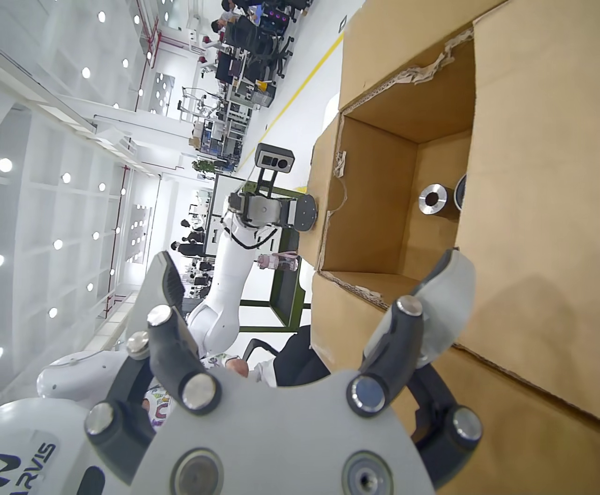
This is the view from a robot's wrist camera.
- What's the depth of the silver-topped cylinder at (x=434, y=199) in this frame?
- 0.291 m
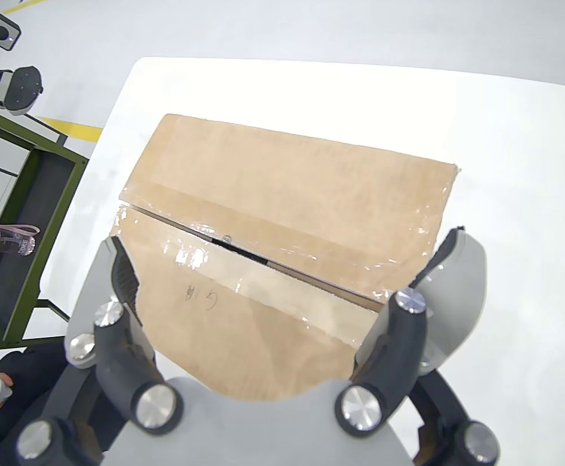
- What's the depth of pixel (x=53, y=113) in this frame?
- 1.709 m
